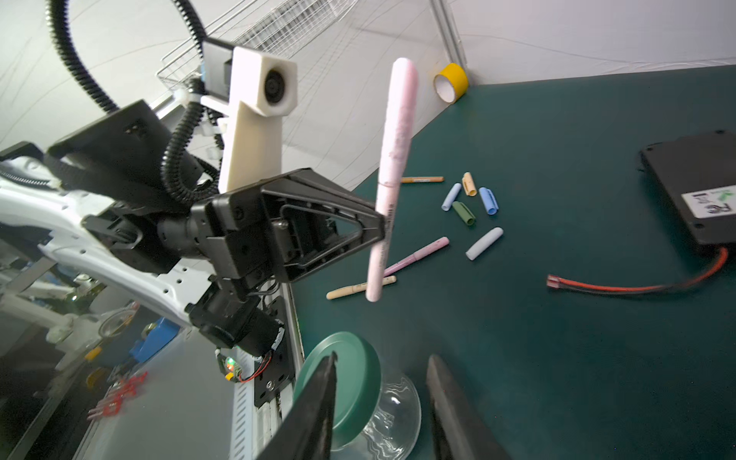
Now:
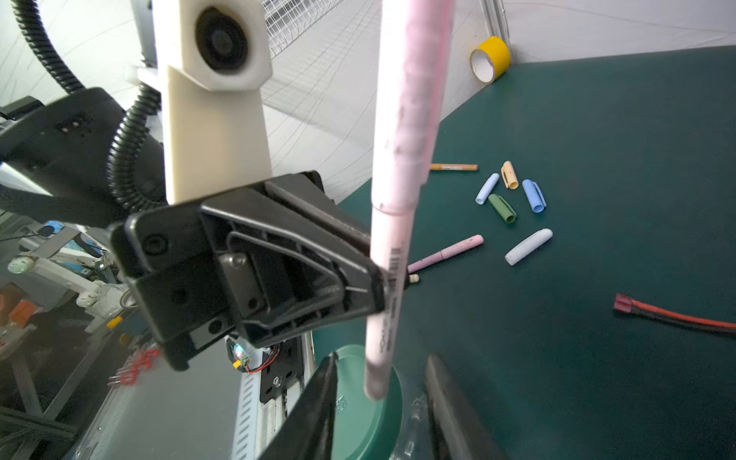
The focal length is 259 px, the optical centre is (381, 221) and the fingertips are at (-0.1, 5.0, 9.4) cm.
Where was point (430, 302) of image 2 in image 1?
[405, 298]
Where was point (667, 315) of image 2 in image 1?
[584, 287]
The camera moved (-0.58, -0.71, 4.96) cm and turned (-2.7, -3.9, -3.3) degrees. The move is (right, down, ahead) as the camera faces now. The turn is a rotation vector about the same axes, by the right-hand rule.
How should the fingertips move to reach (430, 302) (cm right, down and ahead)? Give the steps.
In image 1: (405, 298)
Lens distortion: small
Corrected for the turn = (405, 298) rotated by (2.7, 3.9, 3.3) degrees = (418, 287)
Parallax in y = 287 - 302 = -15 px
Pixels from centre = 287 - 221 = 66 px
Depth = (focal length * move down - pixels from centre * move ahead) / parallax = (259 * (-0.71) - 66 * 4.96) / (-15) = (-183.89 - 327.36) / (-15) = -511.25 / (-15) = 34.1 cm
Right of the camera ~ 6.4 cm
Down from the camera ~ 9.9 cm
From the fingertips = (right, down, depth) - fingertips = (6.4, 9.9, 34.1) - (-0.1, 5.0, 9.4) = (6.5, 4.9, 24.7) cm
Is that point where the fingertips would close? no
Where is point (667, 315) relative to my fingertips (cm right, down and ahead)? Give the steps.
In image 1: (584, 287)
Lens distortion: small
Corrected for the turn = (584, 287) rotated by (2.7, 3.9, 3.3) degrees = (607, 290)
Parallax in x = 607 - 667 = -60 px
Pixels from centre = 607 - 381 = 226 px
Depth = (focal length * move right - pixels from centre * move ahead) / parallax = (259 * (-0.58) - 226 * 4.96) / (-60) = (-150.22 - 1120.96) / (-60) = -1271.18 / (-60) = 21.2 cm
Right of the camera ~ 23.5 cm
Down from the camera ~ 7.3 cm
From the fingertips = (right, down, depth) - fingertips = (23.5, 7.3, 21.2) - (-0.1, 5.0, 9.4) = (23.6, 2.3, 11.8) cm
Is that point where the fingertips would close? no
